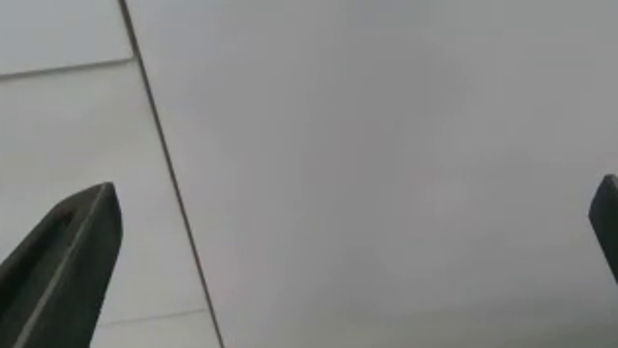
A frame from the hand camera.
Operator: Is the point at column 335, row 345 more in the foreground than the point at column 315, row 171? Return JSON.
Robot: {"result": false}
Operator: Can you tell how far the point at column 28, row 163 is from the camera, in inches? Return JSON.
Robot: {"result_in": 11.1}
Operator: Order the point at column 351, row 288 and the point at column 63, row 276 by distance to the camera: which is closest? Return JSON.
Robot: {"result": "point at column 63, row 276"}
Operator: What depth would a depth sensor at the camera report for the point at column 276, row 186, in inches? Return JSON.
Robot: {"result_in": 12.9}
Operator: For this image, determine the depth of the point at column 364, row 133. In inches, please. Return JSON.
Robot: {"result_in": 12.2}
